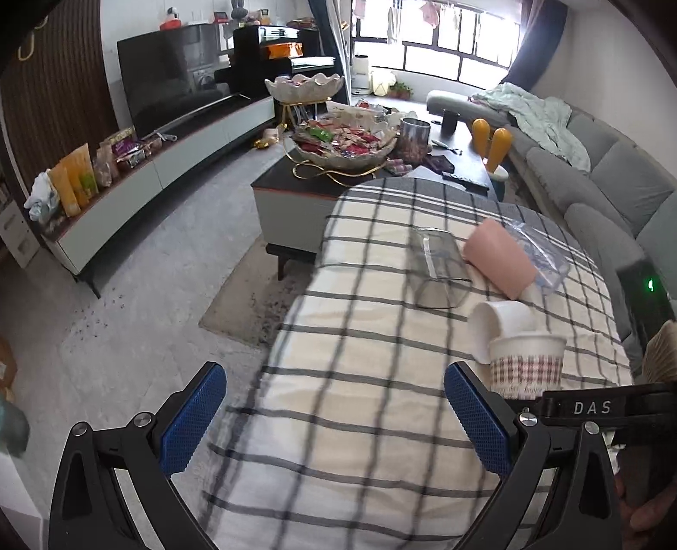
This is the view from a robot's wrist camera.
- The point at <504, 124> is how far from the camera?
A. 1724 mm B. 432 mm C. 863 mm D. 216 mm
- A.
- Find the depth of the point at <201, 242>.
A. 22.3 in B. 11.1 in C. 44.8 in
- C.
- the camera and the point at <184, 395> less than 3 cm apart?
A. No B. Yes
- A.
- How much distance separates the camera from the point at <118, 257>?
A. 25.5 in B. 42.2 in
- B.
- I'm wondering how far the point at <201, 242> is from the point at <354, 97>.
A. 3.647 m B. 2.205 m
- A.
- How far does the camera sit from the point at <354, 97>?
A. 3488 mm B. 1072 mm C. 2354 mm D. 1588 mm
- A.
